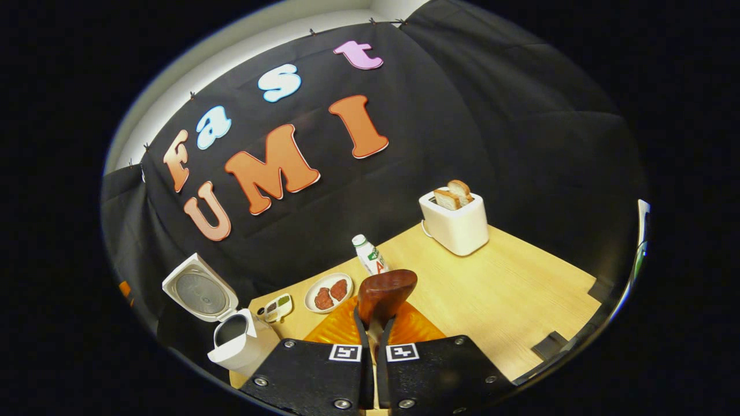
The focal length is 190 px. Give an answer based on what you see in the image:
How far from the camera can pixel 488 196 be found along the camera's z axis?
0.819 metres

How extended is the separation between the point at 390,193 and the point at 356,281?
0.406 meters

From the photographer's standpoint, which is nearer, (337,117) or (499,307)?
(499,307)

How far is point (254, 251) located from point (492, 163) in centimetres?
123.8

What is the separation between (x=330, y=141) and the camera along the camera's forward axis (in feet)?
2.149

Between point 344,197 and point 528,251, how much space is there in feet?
2.160

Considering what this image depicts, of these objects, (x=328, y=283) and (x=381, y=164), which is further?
(x=381, y=164)

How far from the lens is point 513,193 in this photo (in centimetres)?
69.9

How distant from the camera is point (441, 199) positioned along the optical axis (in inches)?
17.93

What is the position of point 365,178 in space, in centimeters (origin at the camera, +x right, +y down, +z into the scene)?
(-2.7, -14.8, 71.8)

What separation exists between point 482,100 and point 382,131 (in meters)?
0.497

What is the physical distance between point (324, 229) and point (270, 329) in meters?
0.496

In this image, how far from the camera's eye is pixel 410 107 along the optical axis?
25.88 inches

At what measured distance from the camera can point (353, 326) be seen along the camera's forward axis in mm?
89

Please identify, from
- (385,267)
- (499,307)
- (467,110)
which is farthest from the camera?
(467,110)

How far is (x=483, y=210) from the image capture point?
392 mm

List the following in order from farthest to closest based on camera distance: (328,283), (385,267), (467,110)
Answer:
(467,110) > (328,283) > (385,267)

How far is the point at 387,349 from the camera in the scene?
6.3 centimetres

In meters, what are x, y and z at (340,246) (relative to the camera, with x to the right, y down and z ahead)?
(-0.135, 0.169, 0.789)

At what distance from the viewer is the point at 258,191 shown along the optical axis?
0.660m

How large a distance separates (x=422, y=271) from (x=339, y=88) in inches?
32.20

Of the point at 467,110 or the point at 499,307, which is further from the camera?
the point at 467,110

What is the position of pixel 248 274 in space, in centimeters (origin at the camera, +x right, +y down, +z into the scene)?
(-66.7, 37.9, 78.9)
